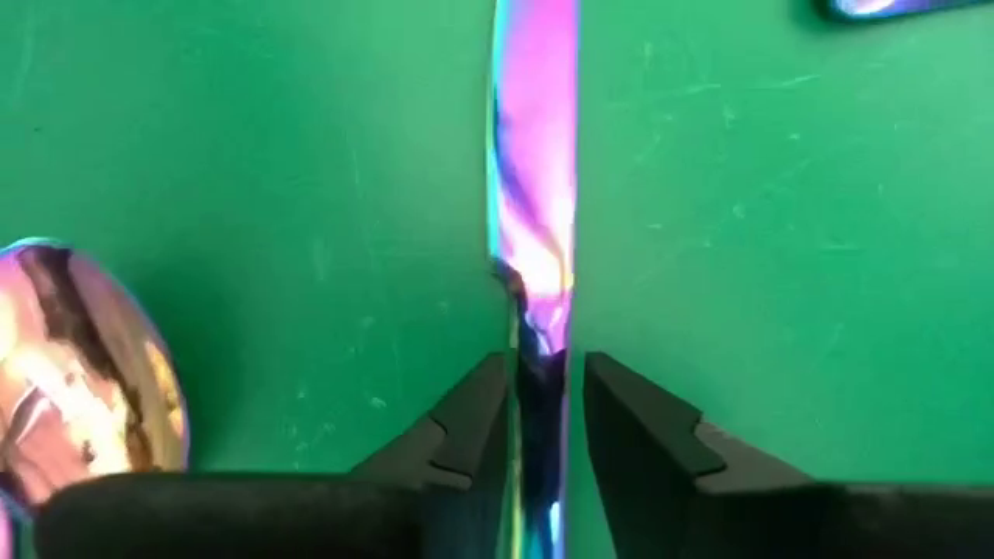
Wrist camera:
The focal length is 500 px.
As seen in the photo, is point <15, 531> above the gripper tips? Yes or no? no
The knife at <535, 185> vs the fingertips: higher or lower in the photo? higher
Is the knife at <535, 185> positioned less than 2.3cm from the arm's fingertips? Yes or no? no
